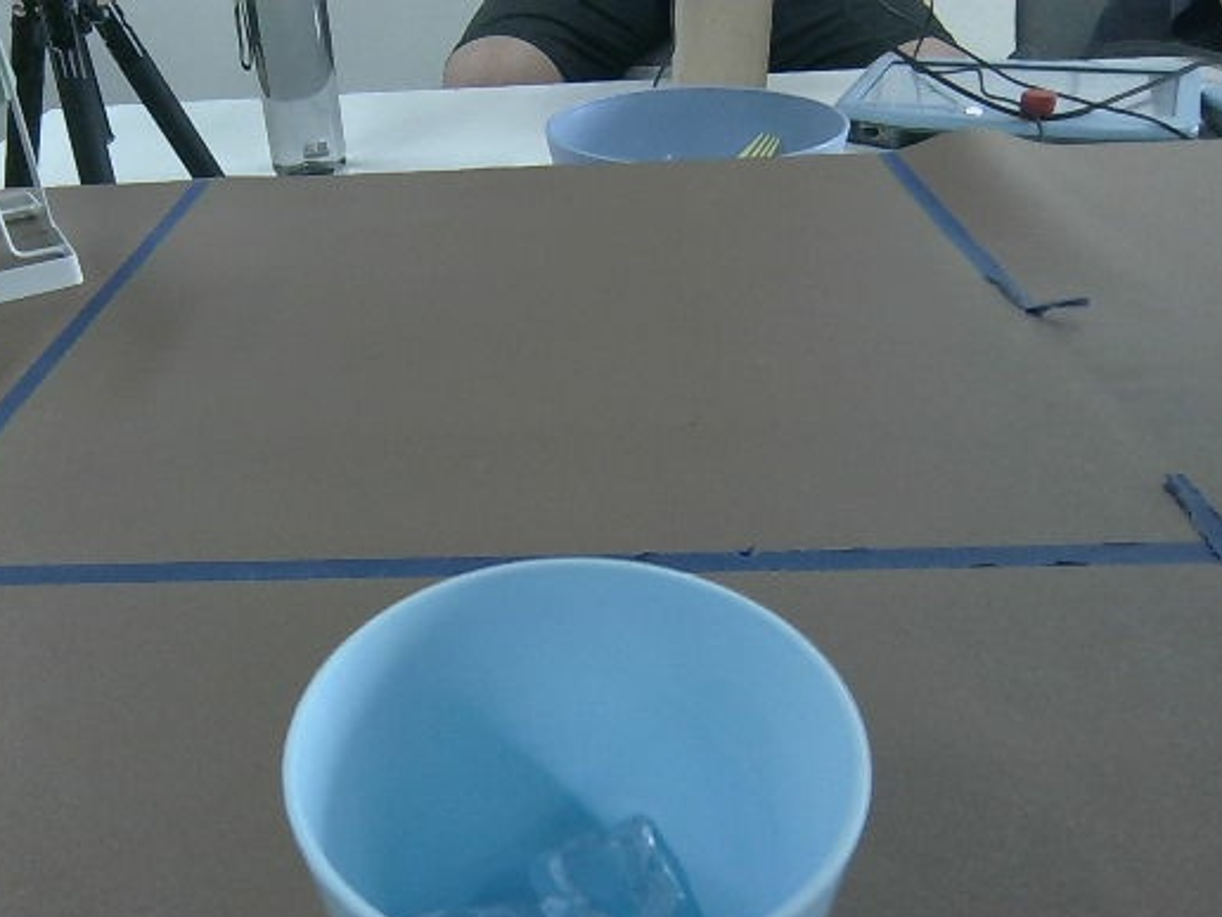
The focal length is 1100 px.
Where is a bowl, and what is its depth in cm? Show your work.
Pixel: (664, 124)
Endpoints: (547, 127), (843, 118)
Apparent size = √((843 - 547)² + (127 - 118)²) = 296 px
Real size ≈ 19.7 cm
Depth = focal length · real size / apparent size = 1100 · 19.7 / 296 = 73.2 cm
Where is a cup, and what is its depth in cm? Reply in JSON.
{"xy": [526, 704], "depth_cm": 18.6}
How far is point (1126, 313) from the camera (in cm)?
44.4
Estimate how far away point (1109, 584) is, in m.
0.305
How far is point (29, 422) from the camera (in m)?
0.417
